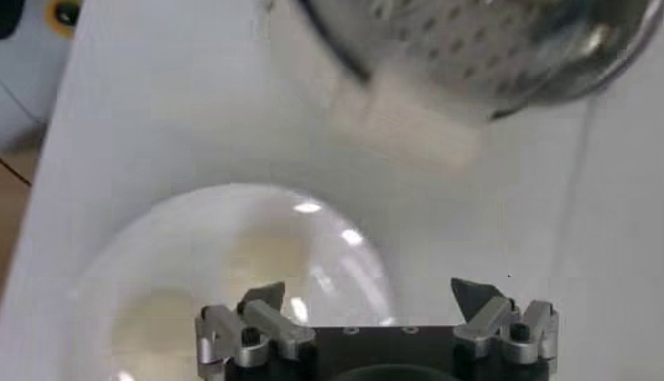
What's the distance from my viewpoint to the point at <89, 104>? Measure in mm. Depth: 381 millimetres.
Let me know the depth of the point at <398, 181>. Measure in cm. 46.0 centimetres, roughly.
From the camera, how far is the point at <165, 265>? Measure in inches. 15.3 inches, roughly.
